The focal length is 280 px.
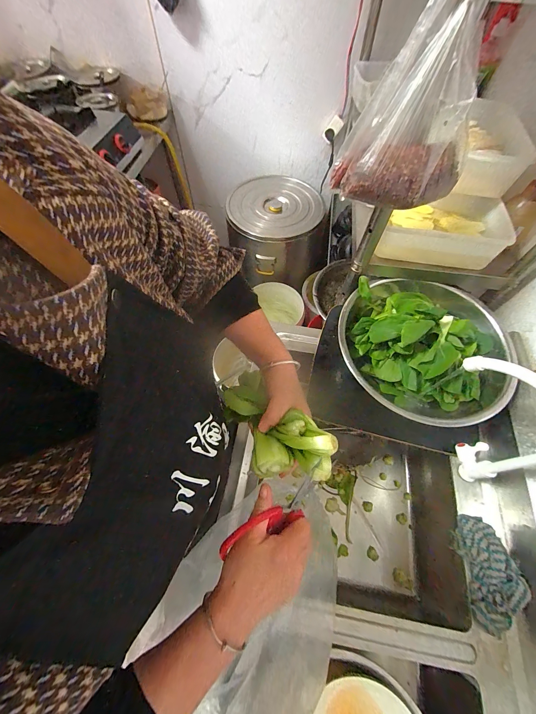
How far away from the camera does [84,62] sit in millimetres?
1156

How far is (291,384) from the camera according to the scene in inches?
15.23

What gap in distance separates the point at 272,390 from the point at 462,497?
53.6 cm

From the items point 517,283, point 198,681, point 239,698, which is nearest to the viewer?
point 198,681

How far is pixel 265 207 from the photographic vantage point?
1.330m

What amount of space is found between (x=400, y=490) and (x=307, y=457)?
59.3 cm

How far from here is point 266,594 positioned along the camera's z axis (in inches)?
11.41

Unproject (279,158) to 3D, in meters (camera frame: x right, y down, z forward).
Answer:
(0.056, -0.988, 1.382)

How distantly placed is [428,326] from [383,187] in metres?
0.299

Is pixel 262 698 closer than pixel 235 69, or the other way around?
pixel 262 698

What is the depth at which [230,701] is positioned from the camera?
0.376m

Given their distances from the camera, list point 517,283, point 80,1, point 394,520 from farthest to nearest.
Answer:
point 80,1 → point 394,520 → point 517,283

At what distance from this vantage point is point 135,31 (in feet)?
3.577

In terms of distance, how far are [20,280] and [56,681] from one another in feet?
0.770

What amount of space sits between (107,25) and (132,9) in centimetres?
13.0

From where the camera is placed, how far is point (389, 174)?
42.2cm

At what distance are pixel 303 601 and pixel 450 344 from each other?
58.9cm

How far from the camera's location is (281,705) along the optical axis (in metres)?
0.379

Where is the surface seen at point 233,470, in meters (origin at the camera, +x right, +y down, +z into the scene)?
(-0.076, 0.248, 0.606)

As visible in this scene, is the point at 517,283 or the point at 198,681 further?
the point at 517,283

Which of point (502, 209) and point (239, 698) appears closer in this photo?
point (239, 698)

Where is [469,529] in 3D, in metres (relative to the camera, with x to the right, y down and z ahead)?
(0.395, 0.339, 0.547)

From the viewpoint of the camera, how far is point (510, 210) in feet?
2.117
